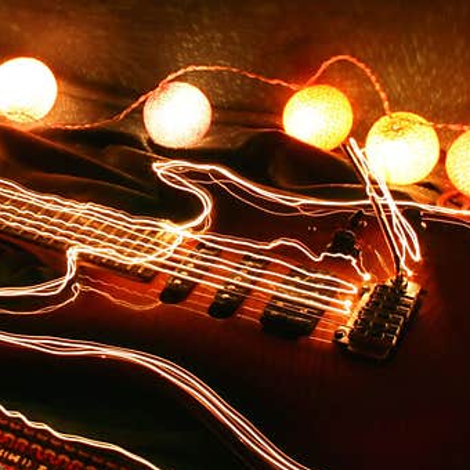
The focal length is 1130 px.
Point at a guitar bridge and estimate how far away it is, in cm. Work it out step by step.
Pixel: (379, 320)
Opposite edges: (351, 351), (411, 282)
Size in the image = √((411 - 351)² + (351 - 282)²) = 91 px
True size ≈ 7.4 cm
Depth = focal length × true size / size in the image = 1130 × 7.4 / 91 = 91.9 cm
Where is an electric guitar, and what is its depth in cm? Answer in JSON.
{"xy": [248, 313], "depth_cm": 95.1}
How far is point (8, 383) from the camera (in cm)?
100.7
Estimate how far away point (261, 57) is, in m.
1.290
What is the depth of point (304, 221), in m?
1.047
